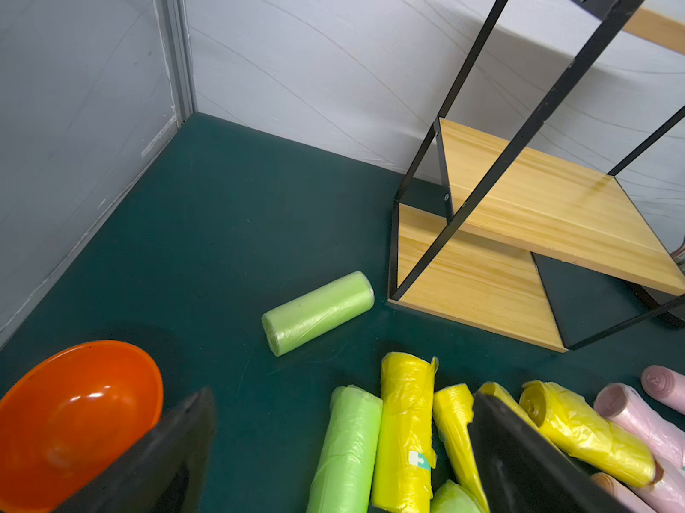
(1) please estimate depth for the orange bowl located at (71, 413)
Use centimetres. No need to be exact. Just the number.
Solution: 25
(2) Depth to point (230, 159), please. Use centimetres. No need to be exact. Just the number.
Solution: 51
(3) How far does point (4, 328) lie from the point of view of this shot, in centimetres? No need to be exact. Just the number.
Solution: 32
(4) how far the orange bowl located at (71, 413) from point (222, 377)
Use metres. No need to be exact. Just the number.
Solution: 0.12
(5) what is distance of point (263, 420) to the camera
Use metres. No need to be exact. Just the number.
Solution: 0.30
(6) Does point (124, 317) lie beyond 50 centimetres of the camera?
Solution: no
